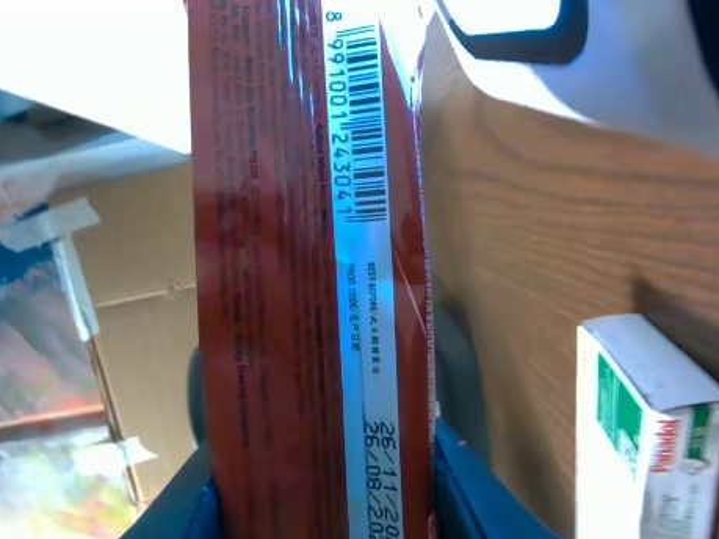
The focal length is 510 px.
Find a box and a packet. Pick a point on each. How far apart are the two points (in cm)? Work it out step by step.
Box: pixel (657, 412), depth ≈ 14.4 cm
Packet: pixel (312, 253), depth ≈ 7.4 cm
Difference in the image plane ≈ 10.6 cm
Depth difference = 14.4 − 7.4 = 7.0 cm
Distance = √(difference in the image plane² + depth difference²) = √(10.6² + 7.0²) = 12.7 cm
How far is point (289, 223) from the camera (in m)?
0.074
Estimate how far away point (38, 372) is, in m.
0.939
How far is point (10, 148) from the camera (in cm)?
88.5
